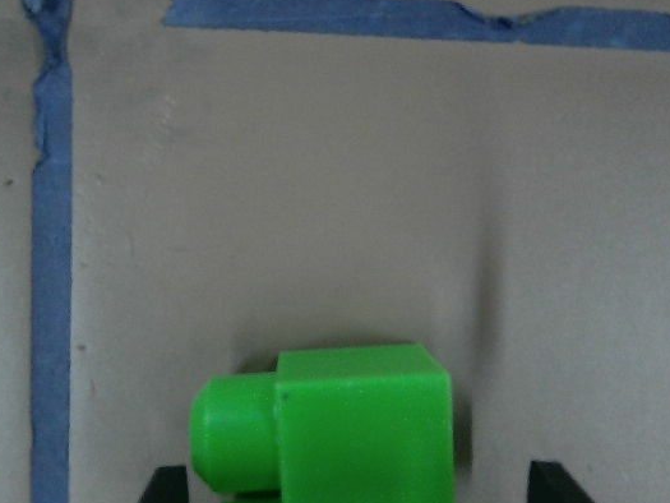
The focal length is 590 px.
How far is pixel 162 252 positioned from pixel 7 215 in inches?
1.61

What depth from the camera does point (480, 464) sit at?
0.532ft

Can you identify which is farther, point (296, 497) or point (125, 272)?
point (125, 272)

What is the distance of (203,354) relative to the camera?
15.6cm

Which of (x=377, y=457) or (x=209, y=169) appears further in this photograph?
(x=209, y=169)

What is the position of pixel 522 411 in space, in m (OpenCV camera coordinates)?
(0.051, 0.044, 0.162)

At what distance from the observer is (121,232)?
0.15m

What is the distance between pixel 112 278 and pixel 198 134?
0.143 ft

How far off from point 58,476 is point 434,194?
4.95 inches

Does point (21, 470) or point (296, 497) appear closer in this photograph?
point (296, 497)

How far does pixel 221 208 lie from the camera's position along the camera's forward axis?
153 mm

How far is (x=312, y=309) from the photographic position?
0.515 ft

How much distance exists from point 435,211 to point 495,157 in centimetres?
2.1

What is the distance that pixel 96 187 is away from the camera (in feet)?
0.50

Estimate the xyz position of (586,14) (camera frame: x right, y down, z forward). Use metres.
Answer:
(0.064, -0.061, 0.156)

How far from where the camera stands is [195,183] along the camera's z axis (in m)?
0.15

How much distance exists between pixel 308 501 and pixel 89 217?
0.09m

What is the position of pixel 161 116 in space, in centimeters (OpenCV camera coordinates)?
(-4.4, -3.4, 15.1)

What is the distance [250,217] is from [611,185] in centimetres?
9.5

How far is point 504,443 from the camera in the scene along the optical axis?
162 millimetres

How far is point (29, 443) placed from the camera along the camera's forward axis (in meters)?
0.15
